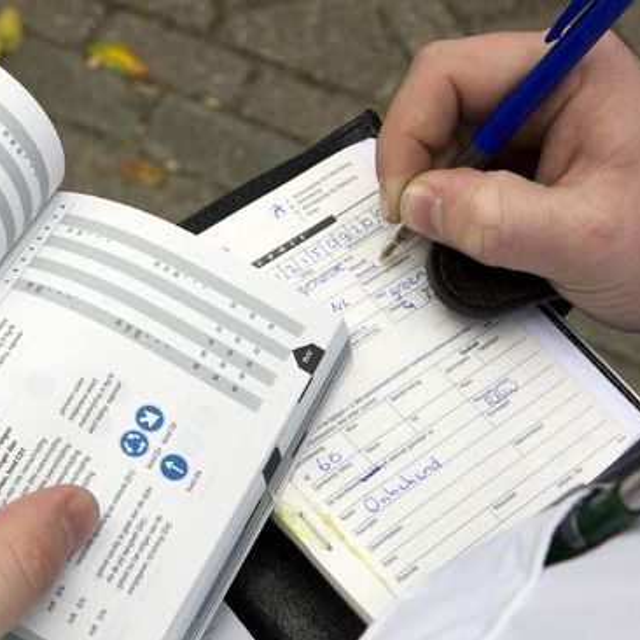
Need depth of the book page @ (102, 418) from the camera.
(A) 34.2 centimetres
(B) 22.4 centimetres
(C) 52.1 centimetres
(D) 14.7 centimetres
(C)
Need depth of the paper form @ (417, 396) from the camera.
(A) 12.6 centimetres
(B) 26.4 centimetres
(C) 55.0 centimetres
(C)
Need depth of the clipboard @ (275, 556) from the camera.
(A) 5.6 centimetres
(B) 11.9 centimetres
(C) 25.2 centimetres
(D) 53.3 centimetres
(D)
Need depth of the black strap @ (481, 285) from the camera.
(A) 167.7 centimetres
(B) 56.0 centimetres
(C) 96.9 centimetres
(B)
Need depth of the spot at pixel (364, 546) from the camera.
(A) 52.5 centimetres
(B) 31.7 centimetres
(A)
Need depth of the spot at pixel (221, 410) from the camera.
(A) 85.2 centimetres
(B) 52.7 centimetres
(B)
